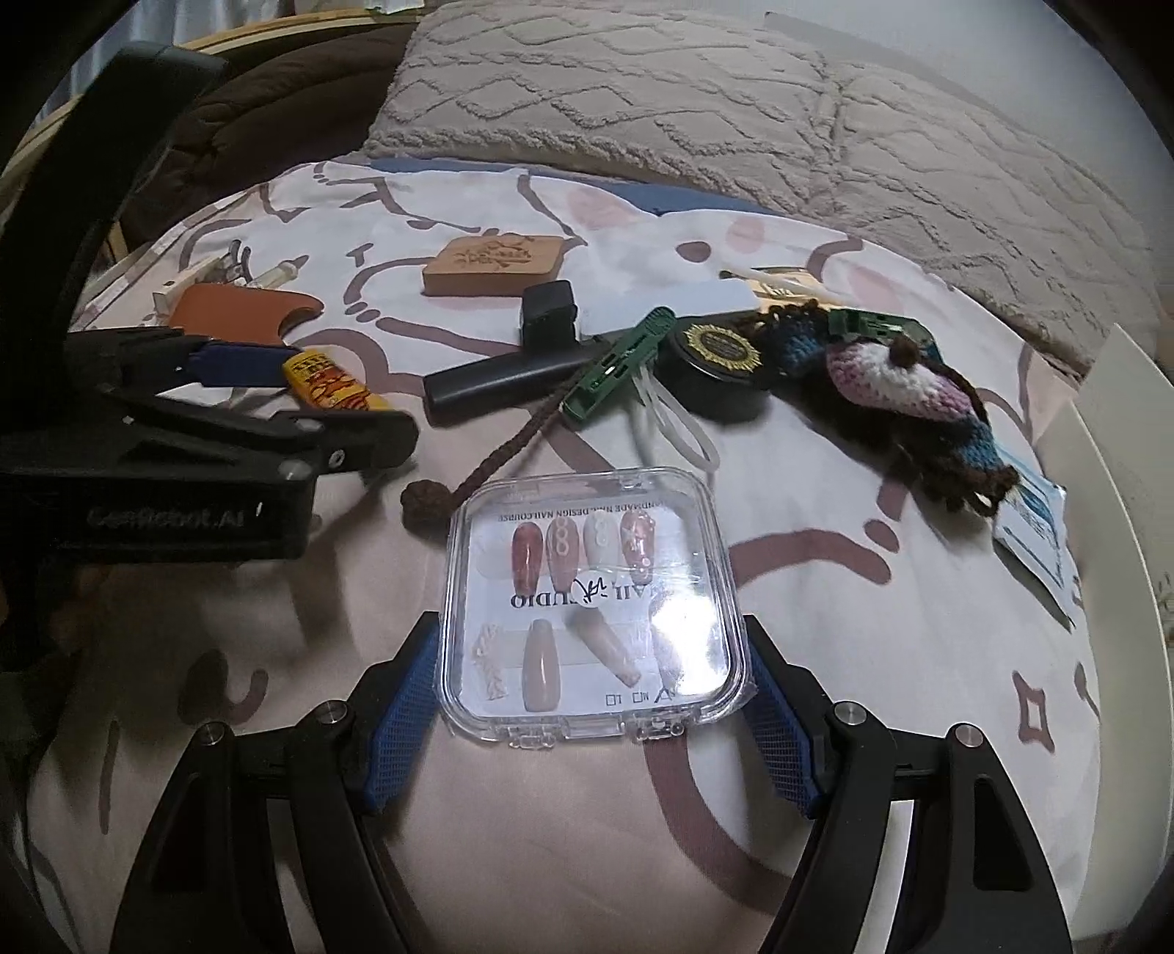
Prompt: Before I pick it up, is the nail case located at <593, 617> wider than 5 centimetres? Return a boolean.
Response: true

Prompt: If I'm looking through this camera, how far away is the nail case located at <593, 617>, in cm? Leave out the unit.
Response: 10.6

